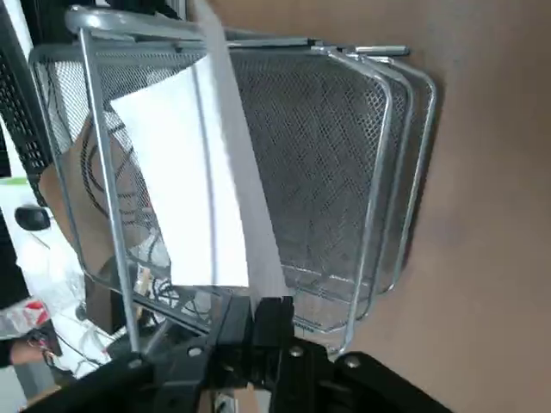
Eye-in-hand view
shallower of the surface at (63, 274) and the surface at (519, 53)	The surface at (519, 53).
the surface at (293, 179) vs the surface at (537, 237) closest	The surface at (293, 179).
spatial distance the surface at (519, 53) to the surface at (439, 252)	21.9 cm.
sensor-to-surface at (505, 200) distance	34.9 cm.
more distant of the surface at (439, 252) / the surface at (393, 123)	The surface at (439, 252).
